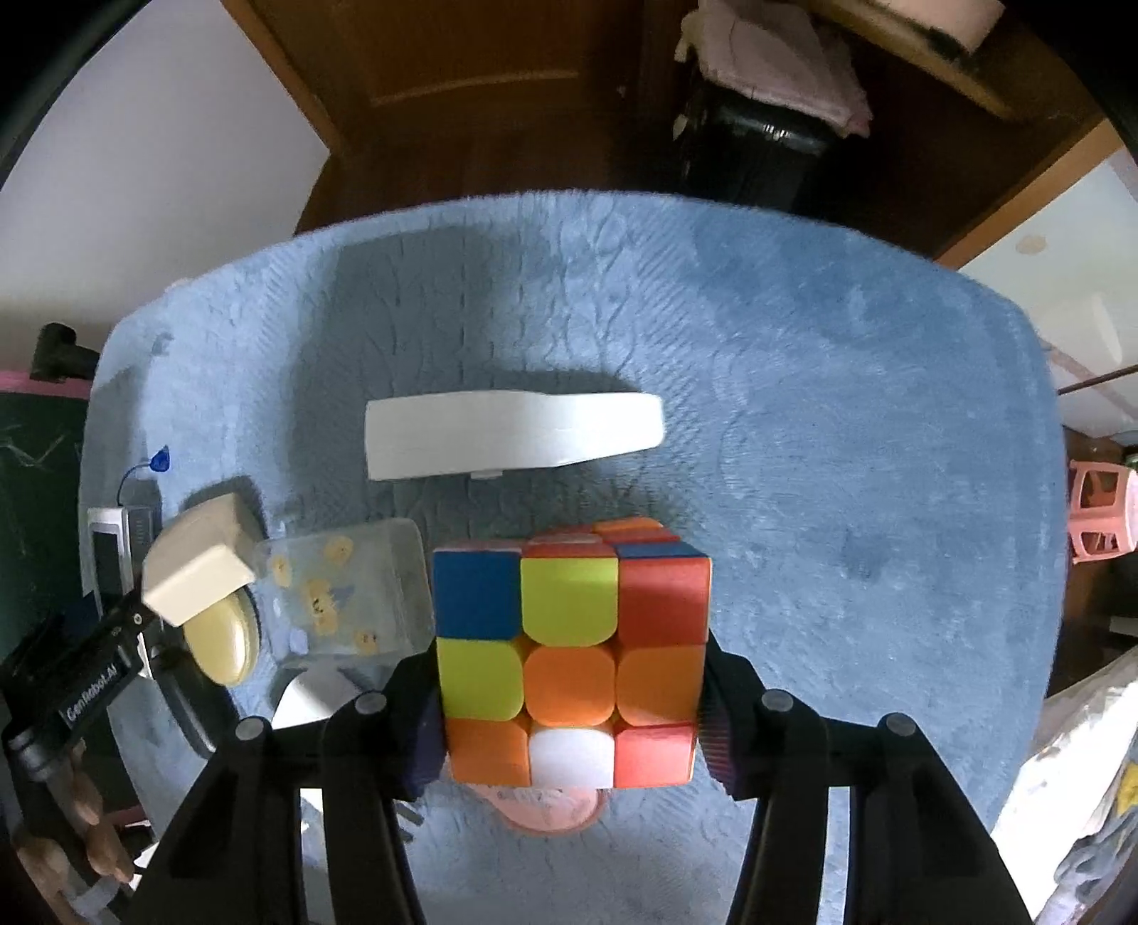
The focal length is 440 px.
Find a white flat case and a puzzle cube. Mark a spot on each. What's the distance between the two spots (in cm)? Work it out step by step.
White flat case: at (513, 435), depth ~ 10.2 cm
Puzzle cube: at (573, 659), depth ~ 8.0 cm
Difference across the image ~ 4.8 cm
Depth difference = 10.2 - 8.0 = 2.2 cm
Straight-line distance = sqrt(difference across the image**2 + depth difference**2) = sqrt(4.8**2 + 2.2**2) = 5.3 cm
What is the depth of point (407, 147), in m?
0.83
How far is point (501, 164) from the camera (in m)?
0.83
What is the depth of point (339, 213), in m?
0.84
